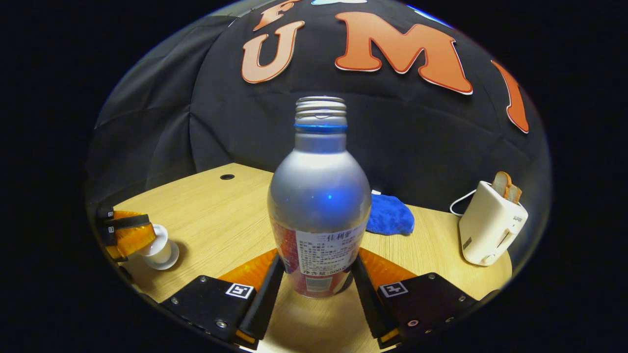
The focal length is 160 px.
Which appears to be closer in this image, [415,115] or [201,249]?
[201,249]

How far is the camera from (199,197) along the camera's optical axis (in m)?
0.38

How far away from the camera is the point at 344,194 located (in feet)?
0.25

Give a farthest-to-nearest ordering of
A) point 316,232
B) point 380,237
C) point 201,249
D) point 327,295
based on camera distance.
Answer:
point 380,237 > point 201,249 > point 327,295 > point 316,232

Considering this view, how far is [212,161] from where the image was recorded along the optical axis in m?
0.70

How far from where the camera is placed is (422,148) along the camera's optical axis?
363 mm

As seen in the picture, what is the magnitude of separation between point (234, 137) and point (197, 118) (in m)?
0.31

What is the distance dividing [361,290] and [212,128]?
85.7 cm

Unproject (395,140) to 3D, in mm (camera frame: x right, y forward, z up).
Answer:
(223, 385, 125)

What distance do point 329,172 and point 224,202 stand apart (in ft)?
1.31

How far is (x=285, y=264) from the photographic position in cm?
10.9

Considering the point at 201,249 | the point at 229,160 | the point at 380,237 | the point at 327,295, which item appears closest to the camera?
the point at 327,295

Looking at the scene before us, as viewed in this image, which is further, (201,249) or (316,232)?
(201,249)

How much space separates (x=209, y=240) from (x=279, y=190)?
27.4 centimetres

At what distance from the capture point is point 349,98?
1.244 feet

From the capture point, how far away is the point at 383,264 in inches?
3.96

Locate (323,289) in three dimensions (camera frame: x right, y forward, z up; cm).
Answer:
(0.7, 11.2, -11.3)

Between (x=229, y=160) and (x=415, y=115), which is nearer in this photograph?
(x=415, y=115)

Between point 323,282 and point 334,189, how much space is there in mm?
95

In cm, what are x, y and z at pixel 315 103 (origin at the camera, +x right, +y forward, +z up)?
(0.0, 7.0, 4.4)

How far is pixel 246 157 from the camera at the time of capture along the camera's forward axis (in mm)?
637

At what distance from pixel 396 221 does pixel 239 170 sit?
23.85 inches

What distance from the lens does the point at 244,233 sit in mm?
281
